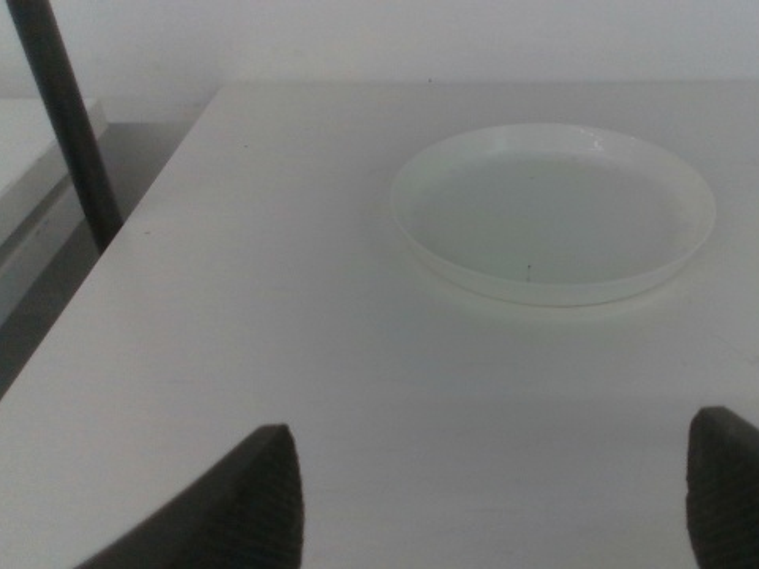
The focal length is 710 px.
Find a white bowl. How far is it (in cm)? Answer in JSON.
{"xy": [555, 212], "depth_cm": 42.3}
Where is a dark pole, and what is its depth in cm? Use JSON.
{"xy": [67, 117], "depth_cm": 37.6}
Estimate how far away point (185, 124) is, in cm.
62.5
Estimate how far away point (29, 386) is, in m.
0.31
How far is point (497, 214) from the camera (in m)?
0.42
